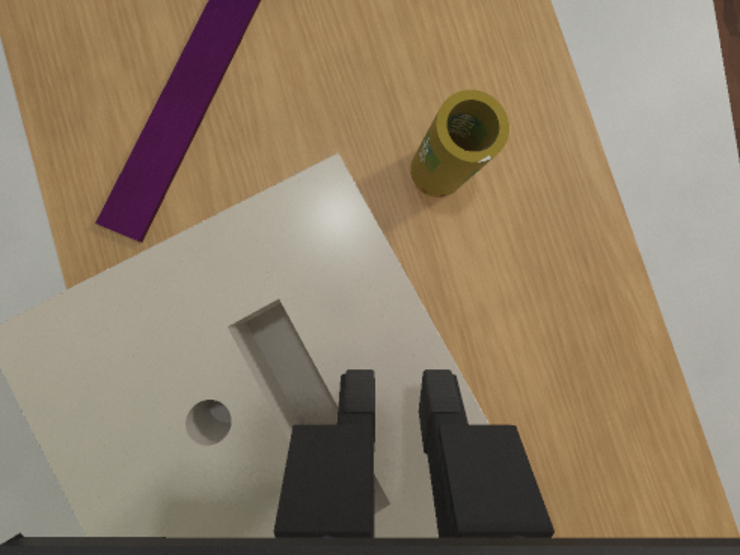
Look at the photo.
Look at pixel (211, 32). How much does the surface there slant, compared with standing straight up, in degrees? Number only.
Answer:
90
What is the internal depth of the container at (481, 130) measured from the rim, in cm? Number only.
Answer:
6
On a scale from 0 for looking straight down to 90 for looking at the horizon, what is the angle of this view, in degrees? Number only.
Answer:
6
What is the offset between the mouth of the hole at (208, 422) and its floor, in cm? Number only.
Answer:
3
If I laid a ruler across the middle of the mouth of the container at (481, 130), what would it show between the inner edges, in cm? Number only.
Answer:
2
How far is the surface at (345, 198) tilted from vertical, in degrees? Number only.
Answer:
90
